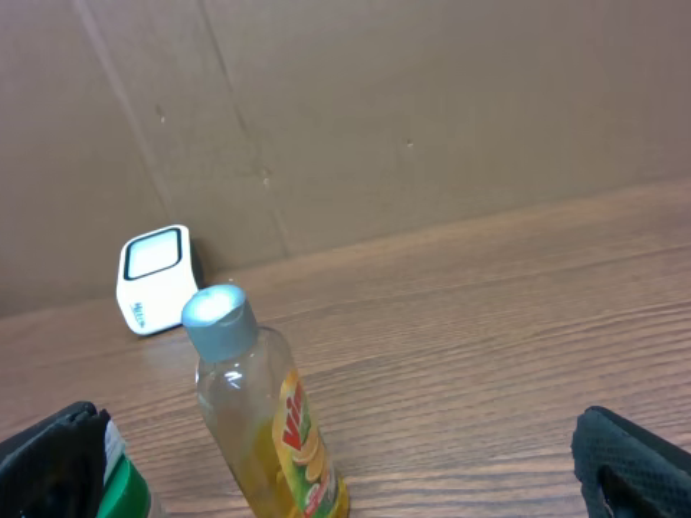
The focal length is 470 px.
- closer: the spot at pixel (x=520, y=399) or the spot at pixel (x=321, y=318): The spot at pixel (x=520, y=399)
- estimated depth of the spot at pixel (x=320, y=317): 19.5 in
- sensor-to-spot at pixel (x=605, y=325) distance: 14.4 in
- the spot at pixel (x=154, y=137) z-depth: 23.6 in
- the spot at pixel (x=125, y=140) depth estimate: 23.8 in
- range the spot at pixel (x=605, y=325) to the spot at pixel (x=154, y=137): 21.6 in
